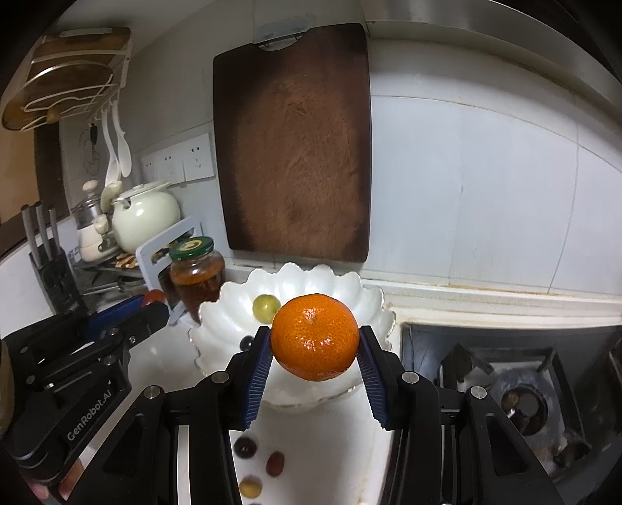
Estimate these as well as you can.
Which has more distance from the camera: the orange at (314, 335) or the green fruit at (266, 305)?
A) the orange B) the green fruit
B
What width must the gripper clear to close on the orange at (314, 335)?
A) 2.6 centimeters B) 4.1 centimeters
B
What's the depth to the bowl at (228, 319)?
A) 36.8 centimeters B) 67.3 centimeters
A
